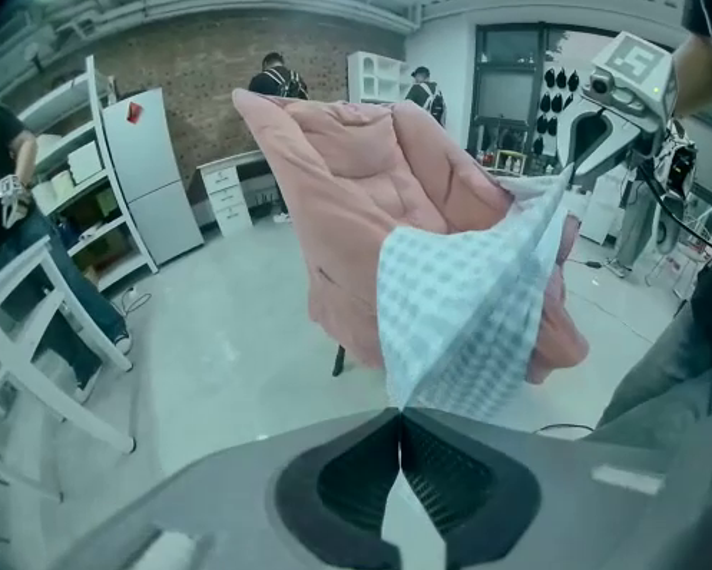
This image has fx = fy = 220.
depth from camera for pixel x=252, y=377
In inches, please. 32.9 in
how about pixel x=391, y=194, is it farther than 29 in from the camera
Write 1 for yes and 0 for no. 0
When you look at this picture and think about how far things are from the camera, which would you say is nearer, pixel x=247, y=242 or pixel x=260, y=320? Pixel x=260, y=320
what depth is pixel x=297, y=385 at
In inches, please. 31.0 in
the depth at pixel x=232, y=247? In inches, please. 74.7 in
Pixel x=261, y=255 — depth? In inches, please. 66.6 in
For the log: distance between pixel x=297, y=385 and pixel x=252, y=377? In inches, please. 8.3 in
